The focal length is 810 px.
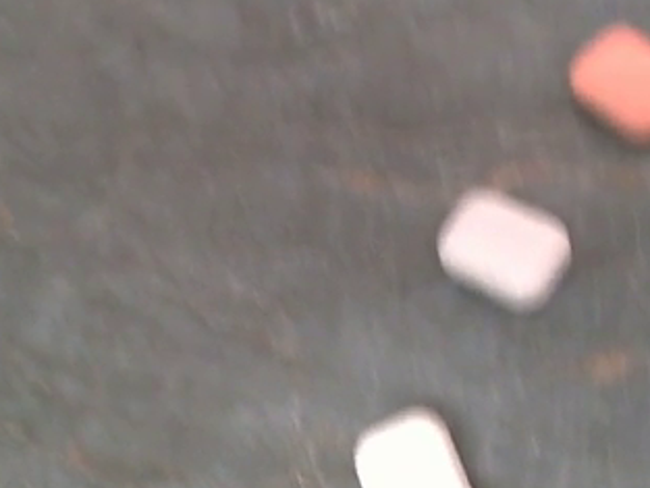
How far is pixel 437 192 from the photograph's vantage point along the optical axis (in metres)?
0.430

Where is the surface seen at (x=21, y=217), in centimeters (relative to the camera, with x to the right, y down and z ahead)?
(-19.0, -1.7, 51.7)

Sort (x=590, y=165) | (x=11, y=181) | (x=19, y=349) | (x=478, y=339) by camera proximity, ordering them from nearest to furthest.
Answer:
1. (x=478, y=339)
2. (x=590, y=165)
3. (x=19, y=349)
4. (x=11, y=181)

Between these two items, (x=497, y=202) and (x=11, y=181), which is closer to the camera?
(x=497, y=202)

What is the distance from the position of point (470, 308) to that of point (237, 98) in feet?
0.683

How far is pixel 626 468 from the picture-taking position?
1.104ft

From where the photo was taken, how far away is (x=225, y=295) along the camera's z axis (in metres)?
0.441

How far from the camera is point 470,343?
38.5 centimetres

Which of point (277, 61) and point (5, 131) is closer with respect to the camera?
point (277, 61)

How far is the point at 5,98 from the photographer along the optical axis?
1.892ft

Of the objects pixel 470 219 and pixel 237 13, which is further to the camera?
pixel 237 13

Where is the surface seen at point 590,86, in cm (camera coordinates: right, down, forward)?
(13.6, -8.1, 41.1)

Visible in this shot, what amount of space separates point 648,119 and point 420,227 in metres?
0.125

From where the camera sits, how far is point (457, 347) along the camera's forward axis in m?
0.386

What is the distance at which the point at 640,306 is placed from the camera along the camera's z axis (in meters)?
0.367

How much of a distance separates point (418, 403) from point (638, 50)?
0.211 m

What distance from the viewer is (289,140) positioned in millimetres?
478

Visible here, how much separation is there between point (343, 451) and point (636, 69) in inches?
9.39

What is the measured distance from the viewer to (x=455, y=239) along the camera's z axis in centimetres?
39.3

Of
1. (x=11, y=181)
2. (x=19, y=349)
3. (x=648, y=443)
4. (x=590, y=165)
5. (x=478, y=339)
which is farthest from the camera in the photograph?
(x=11, y=181)

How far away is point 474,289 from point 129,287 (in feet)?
0.642

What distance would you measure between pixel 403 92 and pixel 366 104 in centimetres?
2.3

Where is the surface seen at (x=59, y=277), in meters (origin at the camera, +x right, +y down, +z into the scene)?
(-0.156, 0.020, 0.484)
